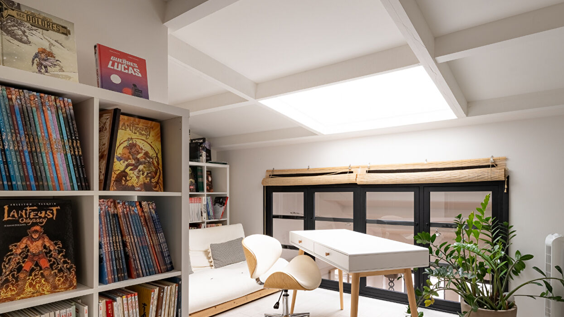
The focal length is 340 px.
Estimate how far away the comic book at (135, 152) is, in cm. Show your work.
Edges: (135, 116), (135, 190)
Real size ≈ 32.9 cm
Apparent size = 190 - 116 = 74 px
Depth = focal length × real size / apparent size = 340 × 32.9 / 74 = 151.2 cm
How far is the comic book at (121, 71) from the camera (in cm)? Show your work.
Edges: (95, 44), (148, 99)
Real size ≈ 32.4 cm
Apparent size = √((148 - 95)² + (99 - 44)²) = 76 px
Depth = focal length × real size / apparent size = 340 × 32.4 / 76 = 144.9 cm
